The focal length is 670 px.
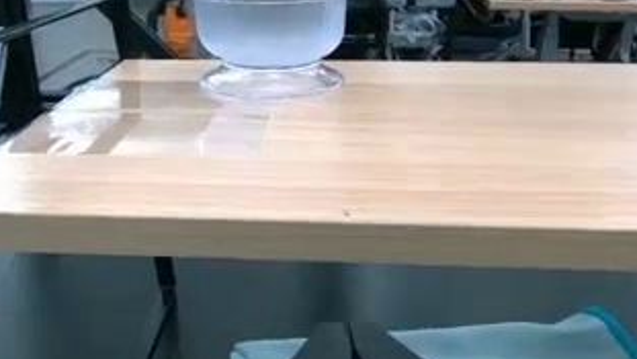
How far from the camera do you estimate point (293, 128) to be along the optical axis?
0.248 metres

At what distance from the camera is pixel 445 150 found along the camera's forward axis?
22.8 centimetres

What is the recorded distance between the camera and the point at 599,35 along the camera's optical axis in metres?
3.180

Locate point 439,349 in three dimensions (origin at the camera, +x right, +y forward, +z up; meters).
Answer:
(0.064, 0.350, -0.091)

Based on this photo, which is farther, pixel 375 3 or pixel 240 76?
pixel 375 3

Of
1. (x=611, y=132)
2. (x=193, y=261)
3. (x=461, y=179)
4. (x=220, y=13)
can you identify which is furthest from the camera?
(x=193, y=261)

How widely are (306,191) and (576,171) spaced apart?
3.36 inches

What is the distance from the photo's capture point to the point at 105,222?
6.99 inches

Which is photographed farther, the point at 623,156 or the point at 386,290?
the point at 386,290

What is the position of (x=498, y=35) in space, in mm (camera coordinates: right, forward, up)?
(661, 2545, 525)

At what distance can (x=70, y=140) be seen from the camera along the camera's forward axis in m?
0.233

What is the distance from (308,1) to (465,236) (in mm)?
144

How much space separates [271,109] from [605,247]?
14.1cm

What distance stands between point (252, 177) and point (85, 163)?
2.28 inches

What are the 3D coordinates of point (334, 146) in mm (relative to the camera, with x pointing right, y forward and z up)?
(5, 229, 11)

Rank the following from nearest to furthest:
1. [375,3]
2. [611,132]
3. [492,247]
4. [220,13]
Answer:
[492,247]
[611,132]
[220,13]
[375,3]

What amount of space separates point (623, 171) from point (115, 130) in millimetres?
175

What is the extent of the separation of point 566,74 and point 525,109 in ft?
0.232

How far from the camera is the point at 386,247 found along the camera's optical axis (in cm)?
17.7

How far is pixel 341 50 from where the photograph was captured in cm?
75.0

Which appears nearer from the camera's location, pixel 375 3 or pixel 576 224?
pixel 576 224

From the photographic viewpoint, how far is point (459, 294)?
1.388 feet

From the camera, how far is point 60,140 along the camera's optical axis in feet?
0.764
